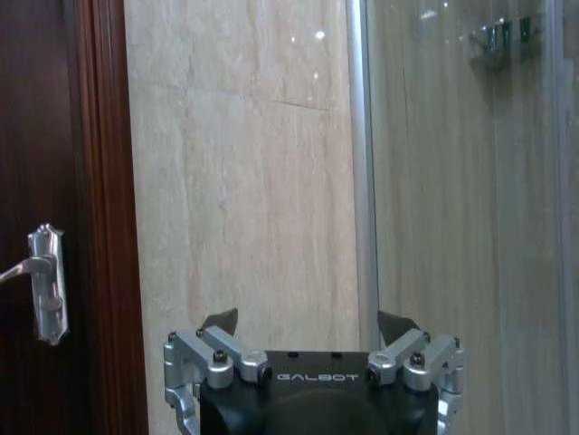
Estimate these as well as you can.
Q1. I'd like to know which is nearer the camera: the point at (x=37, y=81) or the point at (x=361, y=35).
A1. the point at (x=37, y=81)

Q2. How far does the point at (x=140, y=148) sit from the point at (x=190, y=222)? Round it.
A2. roughly 12 centimeters

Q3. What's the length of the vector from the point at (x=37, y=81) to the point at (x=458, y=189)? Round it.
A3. roughly 75 centimeters

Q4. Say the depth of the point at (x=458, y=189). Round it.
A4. roughly 57 centimeters

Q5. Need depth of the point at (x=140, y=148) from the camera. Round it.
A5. roughly 48 centimeters

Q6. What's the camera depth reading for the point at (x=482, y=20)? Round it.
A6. roughly 53 centimeters

